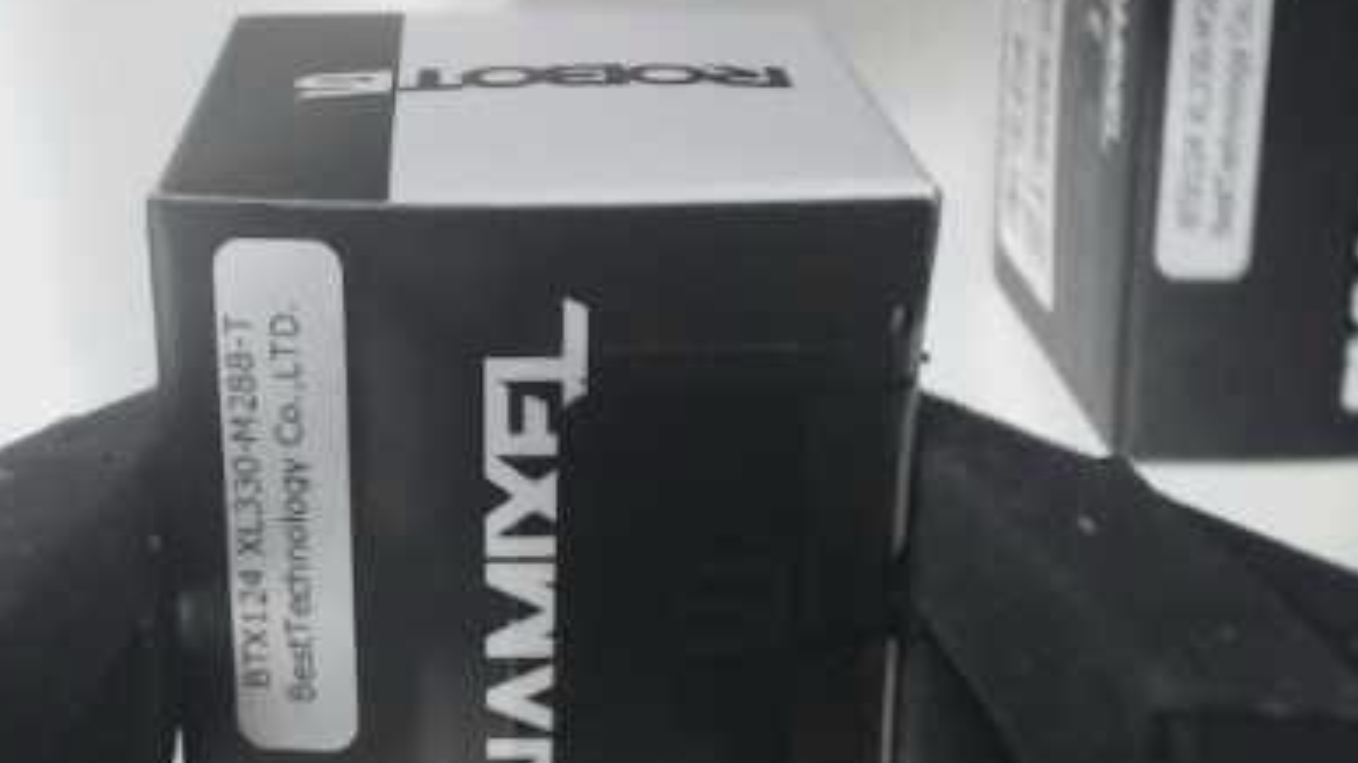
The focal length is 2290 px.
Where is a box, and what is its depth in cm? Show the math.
Pixel: (544, 299)
Edges: (169, 514), (901, 514)
Apparent span = 901 − 169 = 732 px
True span ≈ 4.5 cm
Distance from the camera = focal length × true span / apparent span = 2290 × 4.5 / 732 = 14.1 cm
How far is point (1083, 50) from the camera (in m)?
0.210
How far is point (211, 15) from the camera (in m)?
0.247
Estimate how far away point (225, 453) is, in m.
0.137
